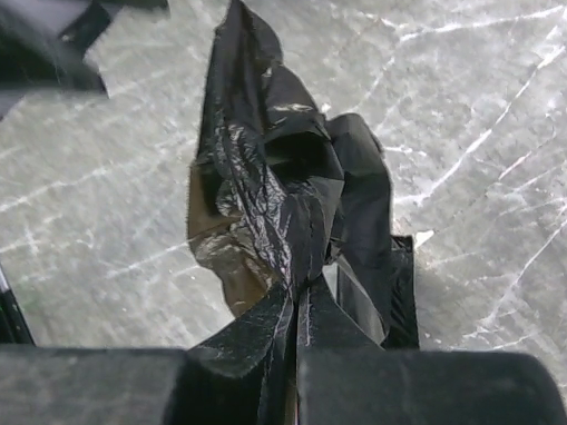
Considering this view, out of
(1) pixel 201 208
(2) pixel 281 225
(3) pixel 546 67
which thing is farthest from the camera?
(3) pixel 546 67

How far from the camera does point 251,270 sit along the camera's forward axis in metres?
0.184

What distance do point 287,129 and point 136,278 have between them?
1.298 ft

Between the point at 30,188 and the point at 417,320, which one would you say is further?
the point at 30,188

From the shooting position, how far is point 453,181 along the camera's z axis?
1.354 feet

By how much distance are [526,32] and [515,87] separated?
62mm

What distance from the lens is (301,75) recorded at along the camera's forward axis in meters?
0.501

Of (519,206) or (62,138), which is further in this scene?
(62,138)

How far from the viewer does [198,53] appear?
1.832 feet

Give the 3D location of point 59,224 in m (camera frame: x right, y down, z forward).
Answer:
(-0.276, 0.015, 0.563)

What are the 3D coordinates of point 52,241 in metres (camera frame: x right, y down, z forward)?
(-0.283, 0.036, 0.559)

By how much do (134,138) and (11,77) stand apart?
382 millimetres

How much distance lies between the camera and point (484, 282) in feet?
1.251

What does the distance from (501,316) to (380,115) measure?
231 millimetres

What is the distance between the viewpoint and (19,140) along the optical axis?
24.59 inches

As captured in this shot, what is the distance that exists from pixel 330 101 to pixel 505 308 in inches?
10.81

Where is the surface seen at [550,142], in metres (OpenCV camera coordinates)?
(0.251, -0.066, 0.391)

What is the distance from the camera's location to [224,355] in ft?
0.242

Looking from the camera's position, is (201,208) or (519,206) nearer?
(201,208)

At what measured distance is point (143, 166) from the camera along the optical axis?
0.542 meters

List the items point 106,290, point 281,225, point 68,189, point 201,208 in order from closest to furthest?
point 281,225 < point 201,208 < point 106,290 < point 68,189

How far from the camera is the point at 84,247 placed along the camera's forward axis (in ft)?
1.775

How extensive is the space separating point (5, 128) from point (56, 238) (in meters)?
0.202
